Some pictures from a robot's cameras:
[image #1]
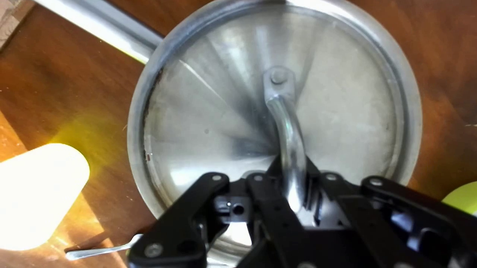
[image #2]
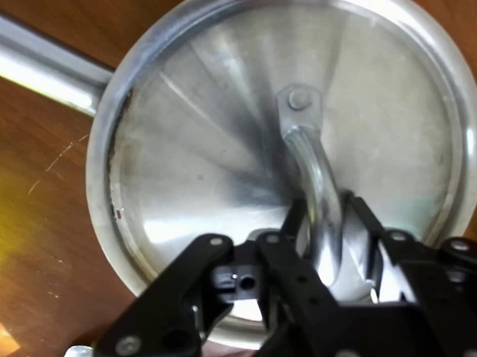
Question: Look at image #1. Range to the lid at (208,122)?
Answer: Looks like 172 mm.

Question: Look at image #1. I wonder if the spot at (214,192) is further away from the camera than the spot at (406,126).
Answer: No

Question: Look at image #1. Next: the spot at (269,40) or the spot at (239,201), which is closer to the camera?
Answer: the spot at (239,201)

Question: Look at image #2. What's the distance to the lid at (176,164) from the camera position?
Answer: Estimated at 174 mm.

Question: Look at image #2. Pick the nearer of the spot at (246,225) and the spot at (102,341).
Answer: It's the spot at (102,341).

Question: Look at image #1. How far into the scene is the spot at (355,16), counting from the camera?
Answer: About 155 mm.

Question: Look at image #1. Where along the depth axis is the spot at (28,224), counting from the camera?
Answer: Approximately 221 mm.

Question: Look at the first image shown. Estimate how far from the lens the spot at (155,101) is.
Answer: It's roughly 170 mm from the lens.

